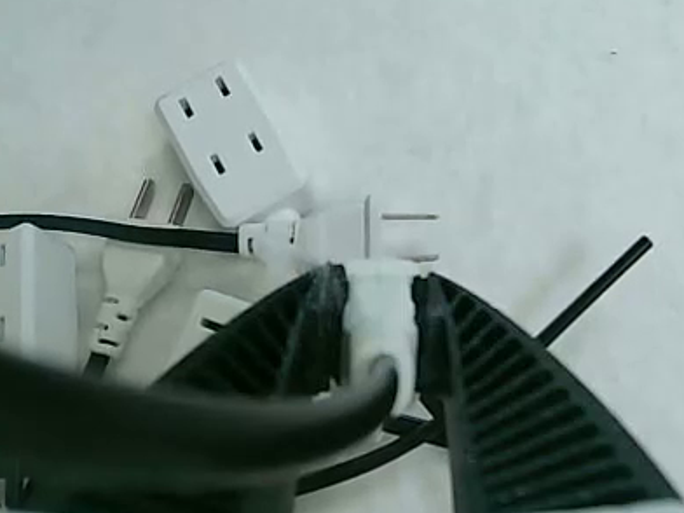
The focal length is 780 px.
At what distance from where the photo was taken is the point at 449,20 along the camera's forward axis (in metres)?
0.25

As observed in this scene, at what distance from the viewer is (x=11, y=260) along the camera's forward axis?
22.3 cm

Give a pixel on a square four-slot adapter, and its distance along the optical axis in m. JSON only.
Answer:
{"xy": [229, 142], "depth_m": 0.229}

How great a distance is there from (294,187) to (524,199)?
0.07 meters

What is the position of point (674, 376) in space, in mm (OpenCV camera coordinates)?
(85, 31, 197)

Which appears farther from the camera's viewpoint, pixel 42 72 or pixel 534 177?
pixel 42 72

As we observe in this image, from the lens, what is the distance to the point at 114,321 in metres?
0.23

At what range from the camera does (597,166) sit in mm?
223

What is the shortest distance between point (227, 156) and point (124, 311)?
0.175ft

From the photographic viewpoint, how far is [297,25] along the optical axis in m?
0.27

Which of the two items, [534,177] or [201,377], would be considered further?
[534,177]

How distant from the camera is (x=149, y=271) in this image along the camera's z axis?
23.8cm

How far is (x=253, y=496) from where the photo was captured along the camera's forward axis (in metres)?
0.09

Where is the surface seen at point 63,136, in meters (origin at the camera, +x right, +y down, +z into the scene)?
(-0.091, -0.039, 0.265)

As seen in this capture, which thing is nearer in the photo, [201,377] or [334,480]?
[201,377]

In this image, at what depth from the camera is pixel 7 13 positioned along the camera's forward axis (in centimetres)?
29.3

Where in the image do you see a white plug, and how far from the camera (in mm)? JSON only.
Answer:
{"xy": [330, 234], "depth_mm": 215}

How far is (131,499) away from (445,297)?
0.208ft

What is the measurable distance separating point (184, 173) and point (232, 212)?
38 mm
